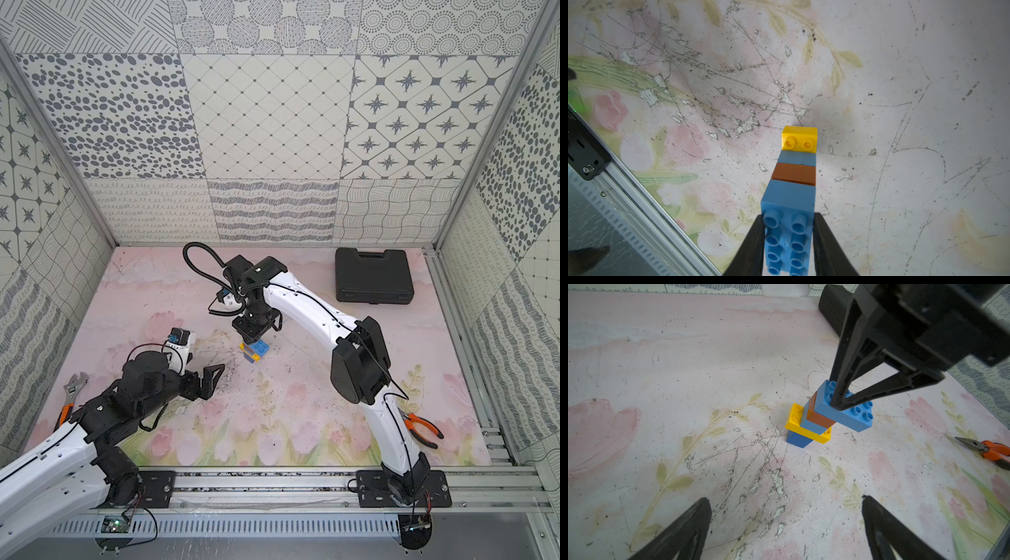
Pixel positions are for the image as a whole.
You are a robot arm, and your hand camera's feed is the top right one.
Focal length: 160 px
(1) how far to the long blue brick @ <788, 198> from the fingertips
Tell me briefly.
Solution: From the end effector fingertips to the long blue brick @ <788, 198> it is 0.7 inches.
